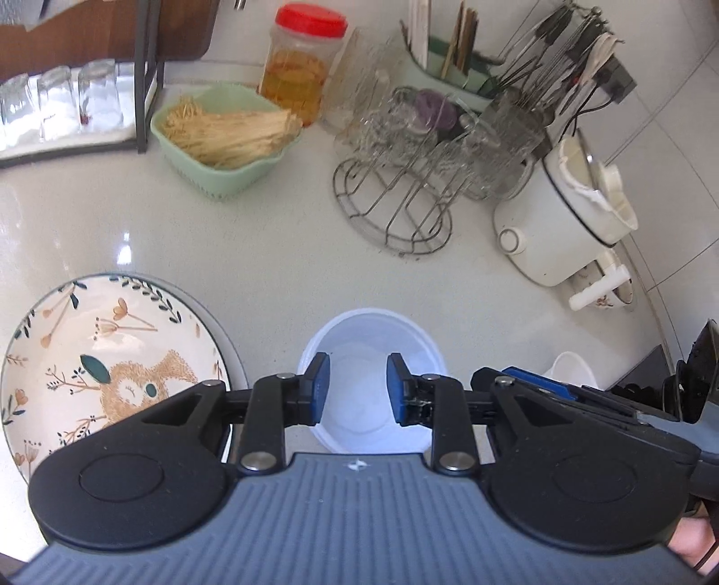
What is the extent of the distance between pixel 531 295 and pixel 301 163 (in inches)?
14.38

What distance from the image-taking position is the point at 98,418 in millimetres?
164

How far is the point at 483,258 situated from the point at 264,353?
1.036 feet

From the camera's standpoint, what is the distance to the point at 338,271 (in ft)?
1.110

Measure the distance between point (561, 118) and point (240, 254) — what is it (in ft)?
2.436

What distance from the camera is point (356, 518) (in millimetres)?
46

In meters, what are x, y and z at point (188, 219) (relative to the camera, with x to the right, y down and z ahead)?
(-0.167, -0.062, 0.298)

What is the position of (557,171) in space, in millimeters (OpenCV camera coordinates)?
(257, -144, 368)

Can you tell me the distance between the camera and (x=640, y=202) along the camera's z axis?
0.720 meters

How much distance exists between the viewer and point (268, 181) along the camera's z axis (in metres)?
0.362

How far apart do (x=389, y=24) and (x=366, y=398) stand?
476mm

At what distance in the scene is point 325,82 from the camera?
0.399 m

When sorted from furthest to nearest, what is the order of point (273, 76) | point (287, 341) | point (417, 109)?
point (273, 76) > point (417, 109) > point (287, 341)

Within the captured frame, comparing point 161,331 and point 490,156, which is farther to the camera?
point 490,156

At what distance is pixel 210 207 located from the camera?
0.315 meters

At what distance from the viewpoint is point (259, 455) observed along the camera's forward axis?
2.43 inches

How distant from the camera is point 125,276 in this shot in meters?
0.201

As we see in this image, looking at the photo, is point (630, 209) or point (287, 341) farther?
point (630, 209)

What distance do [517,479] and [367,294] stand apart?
0.943 ft

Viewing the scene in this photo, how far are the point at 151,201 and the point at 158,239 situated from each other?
0.050m

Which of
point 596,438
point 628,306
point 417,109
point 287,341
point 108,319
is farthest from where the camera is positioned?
point 628,306

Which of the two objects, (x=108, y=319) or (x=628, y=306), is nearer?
(x=108, y=319)

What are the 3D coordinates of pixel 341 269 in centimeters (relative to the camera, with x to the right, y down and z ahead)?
(-1.7, -1.3, 34.1)
